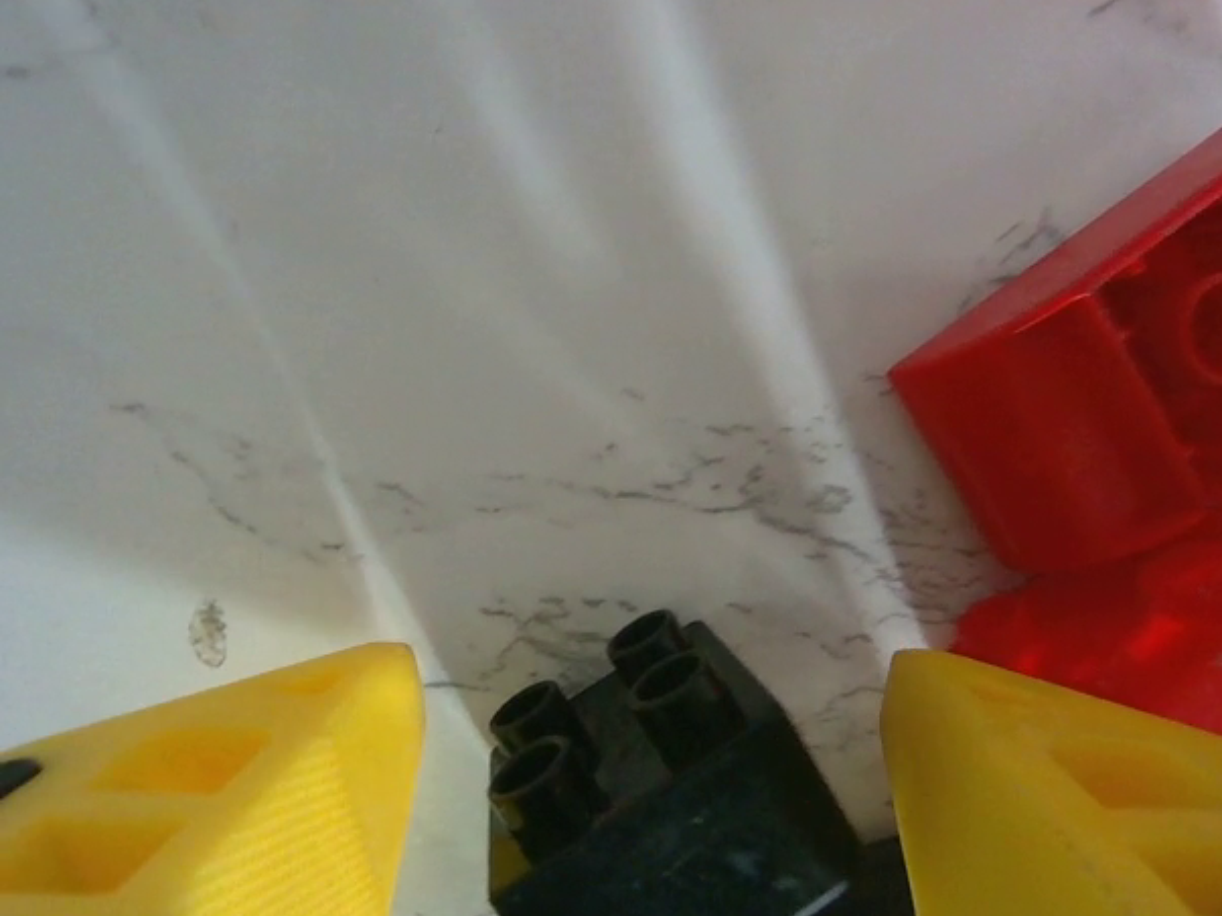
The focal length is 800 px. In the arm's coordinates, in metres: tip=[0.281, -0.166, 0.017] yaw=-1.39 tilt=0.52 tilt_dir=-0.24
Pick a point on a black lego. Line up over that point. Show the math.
Black lego: pixel (649, 809)
Where the gripper would land: (653, 687)
Gap right in the picture ≈ -0.005 m
Gap up in the picture ≈ -0.004 m
Picture right, in the arm's axes = (cos(yaw), sin(yaw)) = (cos(-1.39), sin(-1.39)) = (0.180, -0.984)
Picture up, in the arm's axes = (-sin(yaw), cos(yaw)) = (0.984, 0.180)
Move = gap right · picture right + gap up · picture up = -0.005 · (0.180, -0.984) + (-0.004) · (0.984, 0.180) = (-0.005, 0.004) m
New position = tip + move = (0.281, -0.166) + (-0.005, 0.004) = (0.276, -0.162) m
Length of the move = √((-0.005)² + 0.004²) = 0.006 m
Lined up already (within 0.02 m)? 0.006 < 0.02, so yes
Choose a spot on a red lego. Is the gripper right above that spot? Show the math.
Red lego: pixel (1115, 404)
Where the gripper would land: (653, 687)
Gap right in the picture ≈ 0.049 m
Gap up in the picture ≈ 0.035 m
Picture right, in the arm's axes = (cos(yaw), sin(yaw)) = (cos(-1.39), sin(-1.39)) = (0.180, -0.984)
Picture up, in the arm's axes = (-sin(yaw), cos(yaw)) = (0.984, 0.180)
Move = gap right · picture right + gap up · picture up = 0.049 · (0.180, -0.984) + 0.035 · (0.984, 0.180) = (0.043, -0.042) m
New position = tip + move = (0.281, -0.166) + (0.043, -0.042) = (0.324, -0.208) m
Length of the move = √(0.043² + (-0.042)²) = 0.060 m
Lined up (within 0.02 m)? 0.060 ≥ 0.02, so no
